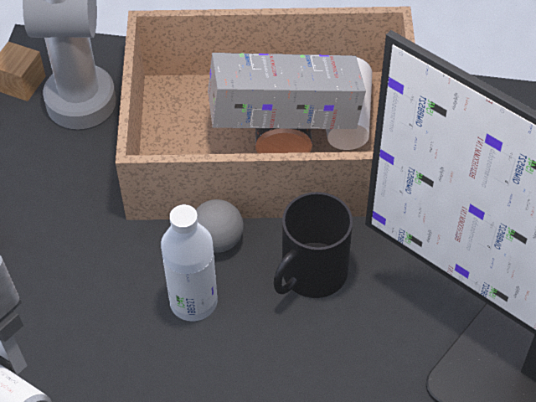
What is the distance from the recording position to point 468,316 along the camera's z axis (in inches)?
53.64

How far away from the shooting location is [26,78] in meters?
1.547

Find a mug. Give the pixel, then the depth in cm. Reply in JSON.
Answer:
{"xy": [314, 229], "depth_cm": 140.0}

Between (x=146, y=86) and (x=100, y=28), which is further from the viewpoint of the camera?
(x=100, y=28)

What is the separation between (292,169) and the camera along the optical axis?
4.492 ft

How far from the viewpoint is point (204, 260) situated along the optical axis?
1269 mm

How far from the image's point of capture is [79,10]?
4.535ft

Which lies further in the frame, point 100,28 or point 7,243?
point 100,28

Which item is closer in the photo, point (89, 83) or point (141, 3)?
point (89, 83)

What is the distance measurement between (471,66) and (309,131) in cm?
126.9

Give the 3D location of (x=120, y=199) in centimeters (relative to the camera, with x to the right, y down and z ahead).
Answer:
(-19.4, -0.2, 147.0)

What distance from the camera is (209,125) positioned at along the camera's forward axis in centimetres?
154.0

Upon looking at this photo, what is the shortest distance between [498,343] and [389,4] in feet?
5.170

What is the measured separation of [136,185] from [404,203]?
35.7 centimetres

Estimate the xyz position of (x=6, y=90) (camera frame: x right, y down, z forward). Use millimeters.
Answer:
(-368, -156, 1572)

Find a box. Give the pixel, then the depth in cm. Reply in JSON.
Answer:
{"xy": [285, 91], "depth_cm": 136.8}

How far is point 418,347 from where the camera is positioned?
1.338 metres

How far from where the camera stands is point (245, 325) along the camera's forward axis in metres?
1.358

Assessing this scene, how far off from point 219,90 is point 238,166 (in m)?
0.094
